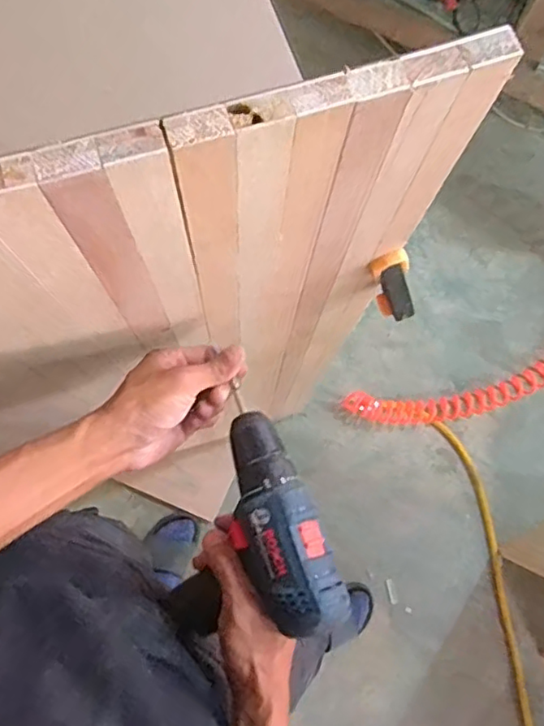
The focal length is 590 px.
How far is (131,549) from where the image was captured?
0.734 m

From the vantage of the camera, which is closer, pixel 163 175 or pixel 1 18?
pixel 163 175

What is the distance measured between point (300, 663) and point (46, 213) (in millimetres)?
588

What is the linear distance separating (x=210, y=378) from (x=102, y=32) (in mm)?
529

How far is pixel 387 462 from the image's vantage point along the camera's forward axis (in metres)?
1.409

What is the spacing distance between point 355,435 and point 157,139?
117.3cm

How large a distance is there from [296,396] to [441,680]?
2.330 feet

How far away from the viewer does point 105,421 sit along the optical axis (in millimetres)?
430

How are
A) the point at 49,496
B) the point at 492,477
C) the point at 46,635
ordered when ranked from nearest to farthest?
the point at 46,635 < the point at 49,496 < the point at 492,477

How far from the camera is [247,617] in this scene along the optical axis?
17.08 inches

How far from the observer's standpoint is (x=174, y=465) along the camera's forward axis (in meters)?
1.285

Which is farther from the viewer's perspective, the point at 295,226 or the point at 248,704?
the point at 248,704

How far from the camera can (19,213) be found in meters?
0.274

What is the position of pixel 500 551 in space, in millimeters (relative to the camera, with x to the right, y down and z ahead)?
(516, 426, 1320)

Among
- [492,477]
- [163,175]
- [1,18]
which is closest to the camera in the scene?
[163,175]

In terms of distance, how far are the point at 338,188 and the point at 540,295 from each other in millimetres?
1205

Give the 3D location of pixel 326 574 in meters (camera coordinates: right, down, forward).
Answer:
(0.039, 0.149, 0.415)

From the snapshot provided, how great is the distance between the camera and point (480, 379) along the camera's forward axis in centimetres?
142.9

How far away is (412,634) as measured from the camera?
4.186 ft

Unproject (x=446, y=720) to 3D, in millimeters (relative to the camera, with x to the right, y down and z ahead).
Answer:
(368, 752, 1233)

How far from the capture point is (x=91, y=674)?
366 mm

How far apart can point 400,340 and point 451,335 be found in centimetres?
18.8

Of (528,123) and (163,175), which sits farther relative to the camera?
(528,123)
